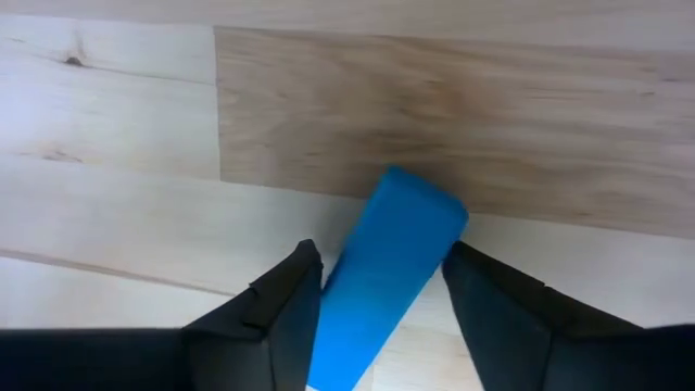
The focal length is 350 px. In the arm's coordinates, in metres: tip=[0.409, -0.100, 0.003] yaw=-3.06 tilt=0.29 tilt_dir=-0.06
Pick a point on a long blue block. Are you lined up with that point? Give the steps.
Long blue block: pixel (406, 232)
Where the gripper would land: (383, 260)
Gap right in the picture ≈ 0.009 m
Gap up in the picture ≈ 0.016 m
Picture right, in the arm's axes = (cos(yaw), sin(yaw)) = (cos(-3.06), sin(-3.06)) = (-0.997, -0.082)
Picture up, in the arm's axes = (-sin(yaw), cos(yaw)) = (0.082, -0.997)
Move = gap right · picture right + gap up · picture up = 0.009 · (-0.997, -0.082) + 0.016 · (0.082, -0.997) = (-0.008, -0.017) m
Goal = tip + move = (0.409, -0.100) + (-0.008, -0.017) = (0.401, -0.117) m
Distance to move = √((-0.008)² + (-0.017)²) = 0.019 m
Lined up (within 0.02 m)? 0.019 < 0.02, so yes
